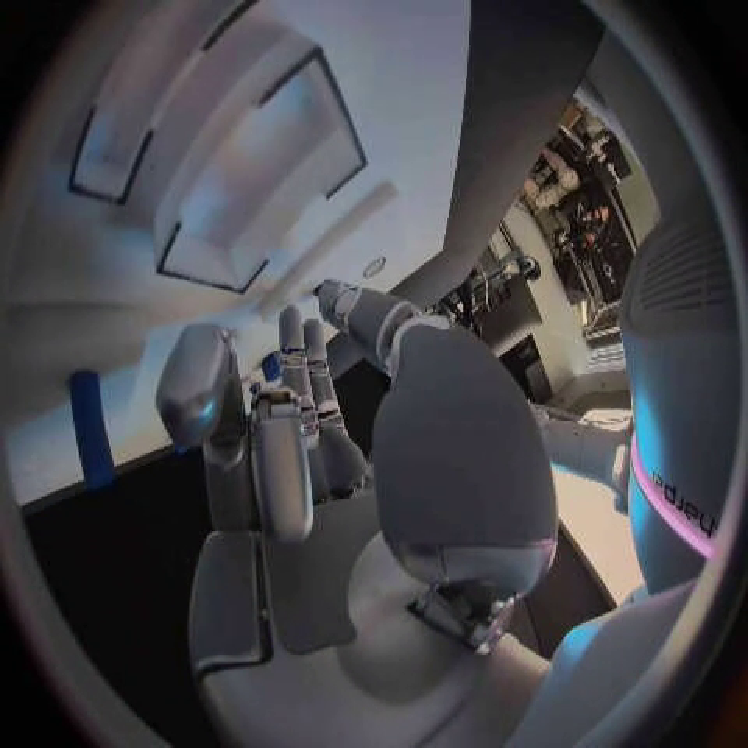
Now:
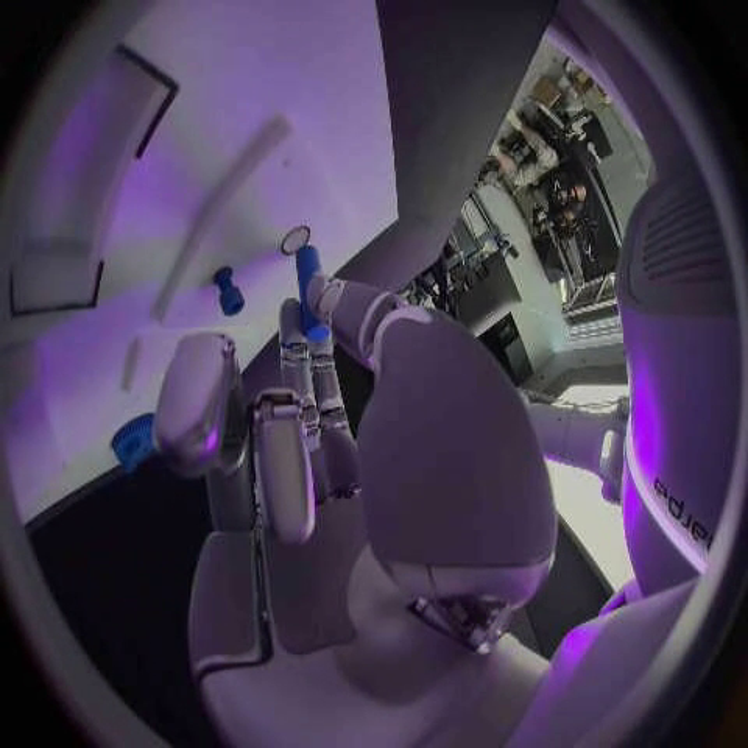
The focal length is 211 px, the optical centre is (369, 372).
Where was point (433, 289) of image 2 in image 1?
[458, 307]
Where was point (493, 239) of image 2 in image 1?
[515, 260]
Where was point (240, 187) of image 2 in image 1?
[354, 224]
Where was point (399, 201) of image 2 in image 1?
[445, 236]
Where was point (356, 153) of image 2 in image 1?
[426, 205]
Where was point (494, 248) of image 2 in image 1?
[517, 269]
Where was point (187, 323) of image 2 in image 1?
[279, 321]
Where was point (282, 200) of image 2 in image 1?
[374, 236]
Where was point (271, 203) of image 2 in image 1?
[368, 238]
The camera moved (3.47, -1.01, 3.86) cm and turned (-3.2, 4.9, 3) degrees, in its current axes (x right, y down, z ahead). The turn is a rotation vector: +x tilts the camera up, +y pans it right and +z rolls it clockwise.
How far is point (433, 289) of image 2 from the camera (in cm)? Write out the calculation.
Match in image 1: (458, 307)
Lens distortion: too large to triangulate
Depth by eye ≈ 82.3 cm
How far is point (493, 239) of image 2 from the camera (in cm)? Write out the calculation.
Match in image 1: (515, 260)
Lens distortion: too large to triangulate
Depth by eye ≈ 122.3 cm
